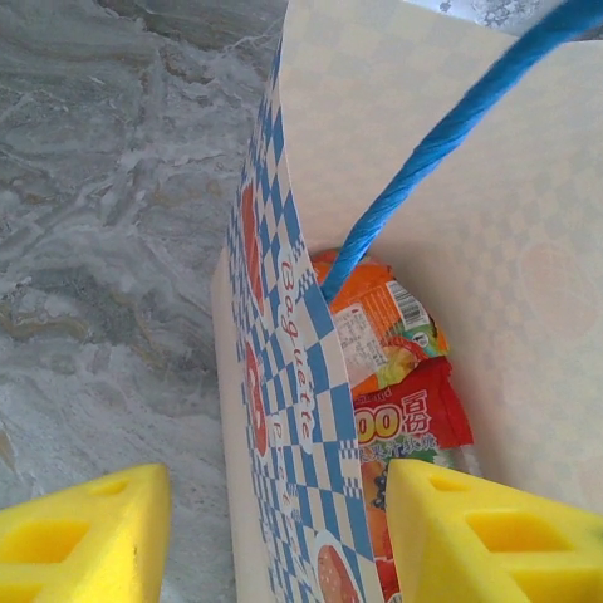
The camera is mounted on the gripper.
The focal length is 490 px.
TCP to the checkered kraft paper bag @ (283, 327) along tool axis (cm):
6.7
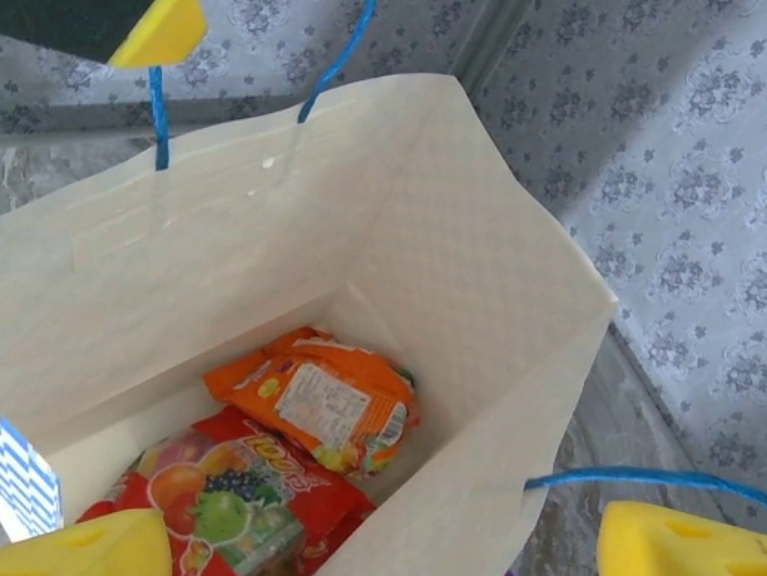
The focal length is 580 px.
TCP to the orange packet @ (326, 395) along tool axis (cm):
29.6
